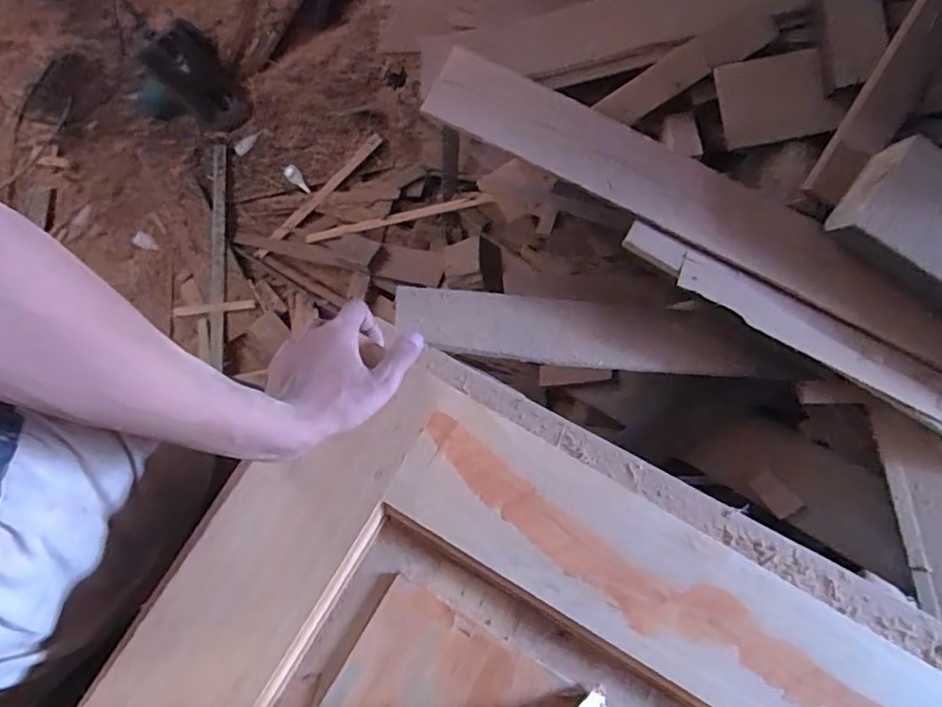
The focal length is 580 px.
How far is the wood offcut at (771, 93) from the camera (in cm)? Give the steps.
Endpoints: (723, 133), (846, 107)
True size ≈ 15.1 cm
Size in the image = √((846 − 723)² + (133 − 107)²) = 126 px
Distance = focal length × true size ÷ size in the image = 580 × 15.1 ÷ 126 = 69.5 cm
